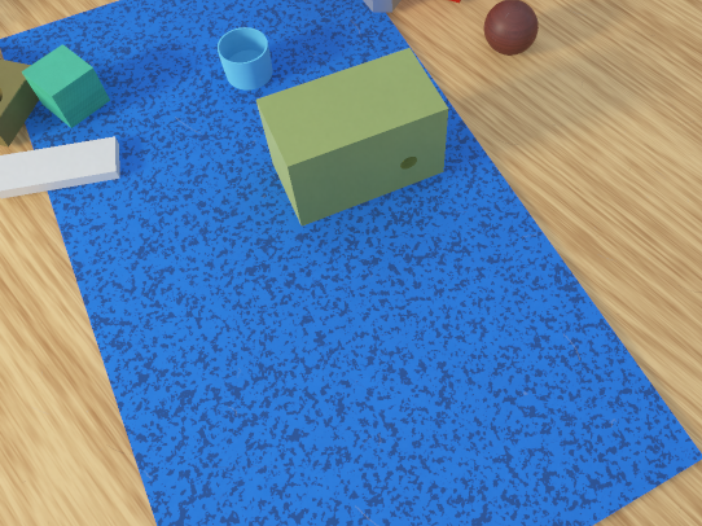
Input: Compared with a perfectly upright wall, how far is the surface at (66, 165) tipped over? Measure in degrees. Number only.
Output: 90
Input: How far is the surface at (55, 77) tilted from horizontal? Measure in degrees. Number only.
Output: 0
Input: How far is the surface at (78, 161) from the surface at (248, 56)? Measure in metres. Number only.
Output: 0.139
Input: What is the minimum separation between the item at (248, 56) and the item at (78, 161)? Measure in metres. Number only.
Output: 0.088
